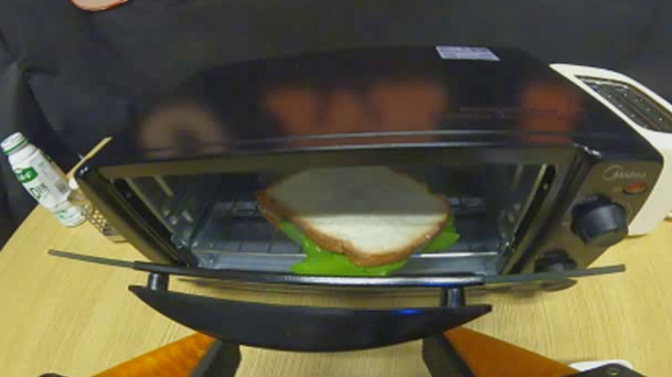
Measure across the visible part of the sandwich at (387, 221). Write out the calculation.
Physical span ≈ 15.0 cm
Edges: (269, 221), (452, 221)
Span in pixels = 452 - 269 = 183 px
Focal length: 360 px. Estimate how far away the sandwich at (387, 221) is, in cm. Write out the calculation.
Distance from the camera = focal length * physical span / span in pixels = 360 * 15.0 / 183 = 29.5 cm
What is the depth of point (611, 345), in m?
0.228
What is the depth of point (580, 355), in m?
0.234
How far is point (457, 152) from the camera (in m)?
0.177
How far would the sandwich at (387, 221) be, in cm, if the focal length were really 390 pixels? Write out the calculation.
Distance from the camera = focal length * physical span / span in pixels = 390 * 15.0 / 183 = 32.0 cm
